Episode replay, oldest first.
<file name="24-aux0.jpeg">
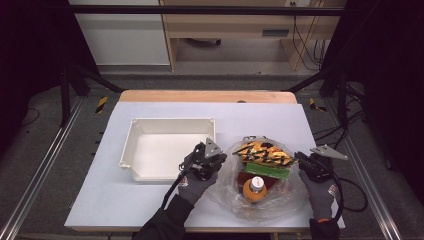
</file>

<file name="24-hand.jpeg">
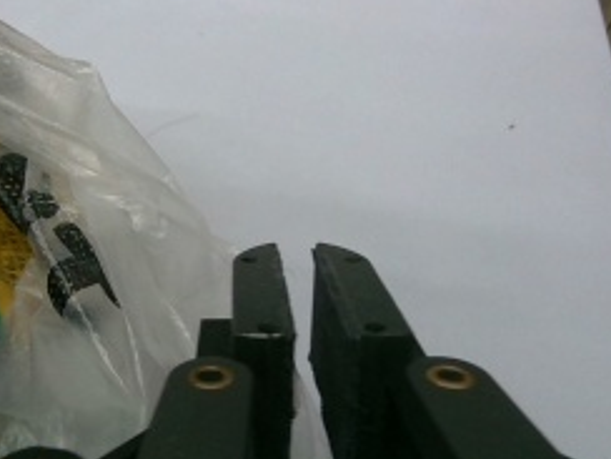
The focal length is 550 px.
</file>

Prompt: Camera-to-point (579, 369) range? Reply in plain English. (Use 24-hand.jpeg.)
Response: Measured from the camera, point (579, 369) is 165 millimetres away.

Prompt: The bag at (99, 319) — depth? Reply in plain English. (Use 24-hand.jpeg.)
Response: The distance from the camera to the bag at (99, 319) is 159 millimetres.

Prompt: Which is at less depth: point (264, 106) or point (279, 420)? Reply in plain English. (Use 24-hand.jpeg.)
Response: Of point (264, 106) and point (279, 420), the shallower in depth is point (279, 420).

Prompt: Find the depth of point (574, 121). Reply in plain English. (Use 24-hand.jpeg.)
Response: In camera coordinates, point (574, 121) has a depth of 241 millimetres.

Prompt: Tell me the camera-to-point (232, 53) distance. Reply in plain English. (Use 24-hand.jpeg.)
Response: Point (232, 53) sits 263 millimetres from the camera.

